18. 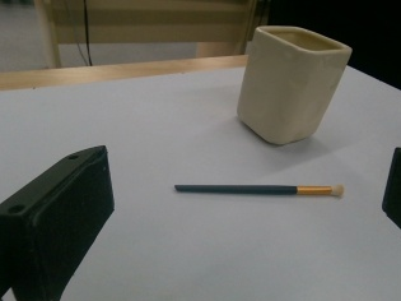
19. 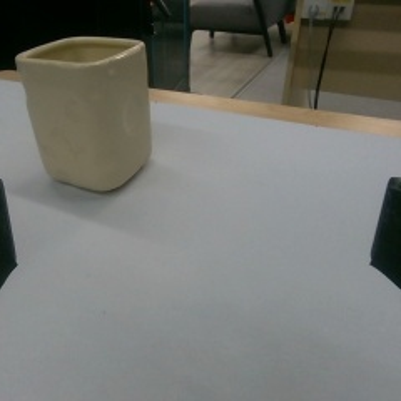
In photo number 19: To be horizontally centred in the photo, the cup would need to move right.
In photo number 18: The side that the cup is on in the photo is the right.
